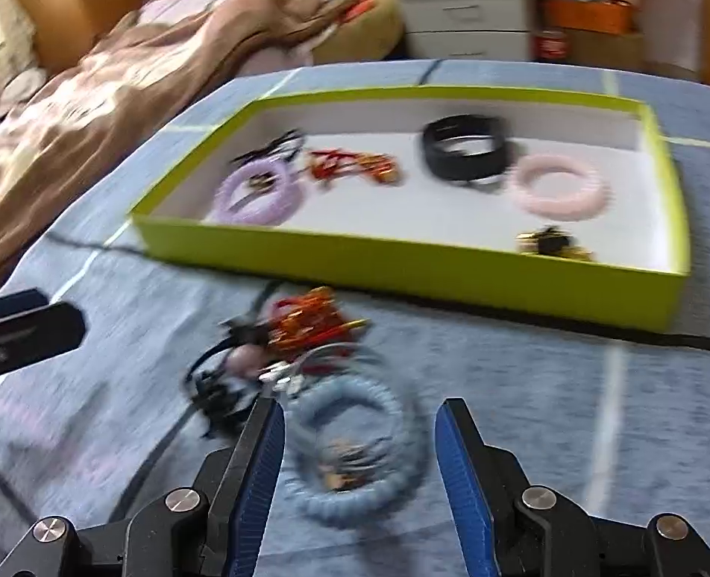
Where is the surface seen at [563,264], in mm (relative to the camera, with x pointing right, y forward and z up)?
(72, 147, 9)

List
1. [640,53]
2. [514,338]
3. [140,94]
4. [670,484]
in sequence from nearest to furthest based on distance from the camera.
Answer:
1. [670,484]
2. [514,338]
3. [140,94]
4. [640,53]

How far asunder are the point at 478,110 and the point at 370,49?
105.1 centimetres

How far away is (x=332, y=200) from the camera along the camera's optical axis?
25.6cm

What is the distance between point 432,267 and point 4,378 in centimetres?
25.6

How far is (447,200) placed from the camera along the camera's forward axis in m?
0.23

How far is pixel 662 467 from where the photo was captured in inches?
4.61

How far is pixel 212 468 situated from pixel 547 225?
181 mm

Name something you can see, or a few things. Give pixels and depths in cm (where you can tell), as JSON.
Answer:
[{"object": "green-rimmed white tray", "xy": [420, 262], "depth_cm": 17.5}, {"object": "blue coil band", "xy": [356, 453]}]

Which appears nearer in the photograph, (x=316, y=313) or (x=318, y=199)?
(x=316, y=313)

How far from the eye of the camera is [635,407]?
0.442ft

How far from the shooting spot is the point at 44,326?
138mm

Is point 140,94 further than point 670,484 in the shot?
Yes

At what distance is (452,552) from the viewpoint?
4.69 inches

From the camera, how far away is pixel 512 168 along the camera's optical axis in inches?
9.28

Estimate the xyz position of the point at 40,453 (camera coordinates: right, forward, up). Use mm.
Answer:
(-153, 174, -79)

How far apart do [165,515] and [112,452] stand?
123 mm

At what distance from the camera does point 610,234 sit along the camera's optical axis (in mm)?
192
